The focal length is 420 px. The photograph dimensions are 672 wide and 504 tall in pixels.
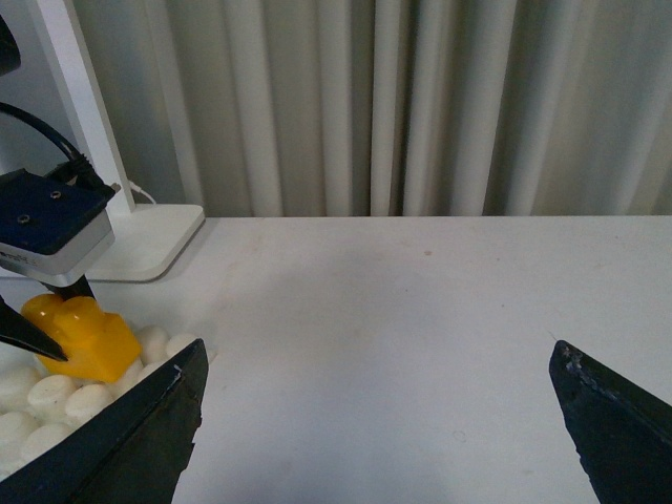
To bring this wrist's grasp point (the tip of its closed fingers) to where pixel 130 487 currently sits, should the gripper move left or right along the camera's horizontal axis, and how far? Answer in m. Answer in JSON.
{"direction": "left", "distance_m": 0.042}

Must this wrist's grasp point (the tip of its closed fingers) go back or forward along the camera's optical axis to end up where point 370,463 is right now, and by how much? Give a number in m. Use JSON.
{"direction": "forward", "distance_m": 0.158}

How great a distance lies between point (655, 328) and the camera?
0.36m

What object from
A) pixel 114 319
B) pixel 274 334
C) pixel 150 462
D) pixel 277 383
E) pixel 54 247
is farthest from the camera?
pixel 274 334

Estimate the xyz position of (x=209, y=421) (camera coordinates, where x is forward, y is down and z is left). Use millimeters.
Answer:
(289, 114, 88)

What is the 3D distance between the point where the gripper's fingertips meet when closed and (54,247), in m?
0.18

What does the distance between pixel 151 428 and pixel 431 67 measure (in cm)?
48.6

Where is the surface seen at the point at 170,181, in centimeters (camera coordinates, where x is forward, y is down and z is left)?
(60.0, -10.9, 23.9)

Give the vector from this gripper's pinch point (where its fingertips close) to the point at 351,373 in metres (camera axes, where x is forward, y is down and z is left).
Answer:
(0.224, 0.068, -0.004)

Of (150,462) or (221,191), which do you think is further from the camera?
(221,191)

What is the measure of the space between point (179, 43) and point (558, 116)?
46.1 centimetres

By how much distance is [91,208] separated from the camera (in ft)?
0.74

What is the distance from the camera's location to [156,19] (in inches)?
18.31

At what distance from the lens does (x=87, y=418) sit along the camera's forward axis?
0.26m

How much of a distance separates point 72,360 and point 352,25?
1.401 ft

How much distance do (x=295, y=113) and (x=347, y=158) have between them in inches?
3.40

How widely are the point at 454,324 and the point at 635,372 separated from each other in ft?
0.45

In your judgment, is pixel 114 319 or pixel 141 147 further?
pixel 141 147

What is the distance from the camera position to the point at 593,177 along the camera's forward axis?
56.6 centimetres

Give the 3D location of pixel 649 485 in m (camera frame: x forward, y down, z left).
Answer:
(0.072, 0.040, -0.054)

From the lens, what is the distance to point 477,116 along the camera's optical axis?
0.50m

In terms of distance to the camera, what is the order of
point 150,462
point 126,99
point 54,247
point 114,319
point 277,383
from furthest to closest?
1. point 126,99
2. point 277,383
3. point 114,319
4. point 54,247
5. point 150,462

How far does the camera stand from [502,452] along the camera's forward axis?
0.26 meters

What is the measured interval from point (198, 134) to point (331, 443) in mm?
439

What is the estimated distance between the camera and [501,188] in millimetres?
575

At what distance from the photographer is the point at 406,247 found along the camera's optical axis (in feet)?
1.61
